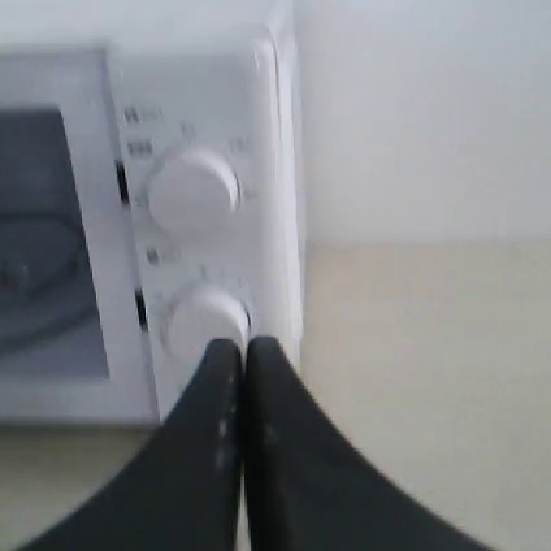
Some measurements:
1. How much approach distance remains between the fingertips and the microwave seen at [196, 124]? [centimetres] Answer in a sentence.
The approach depth from the fingertips to the microwave seen at [196, 124] is about 21.9 centimetres.
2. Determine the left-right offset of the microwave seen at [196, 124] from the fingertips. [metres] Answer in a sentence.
The left/right displacement of the microwave seen at [196, 124] relative to the tool tip is 0.022 metres left.
